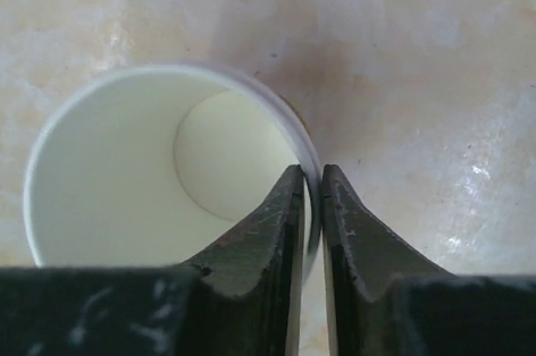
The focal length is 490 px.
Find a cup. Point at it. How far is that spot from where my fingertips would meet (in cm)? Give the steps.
Where the fingertips would meet: pixel (314, 174), depth ≈ 14.9 cm
Cup: pixel (168, 145), depth ≈ 20.6 cm
Ahead = object depth - fingertip depth = 20.6 - 14.9 = 5.7 cm
Right of the fingertips ≈ -6.3 cm
Down from the fingertips ≈ -0.4 cm
Straight-line distance = sqrt(ahead^2 + right^2 + down^2) = sqrt(5.7^2 + (-6.3)^2 + (-0.4)^2) = 8.5 cm
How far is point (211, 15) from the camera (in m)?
0.24
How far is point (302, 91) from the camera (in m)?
0.24
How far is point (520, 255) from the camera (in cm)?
24.0
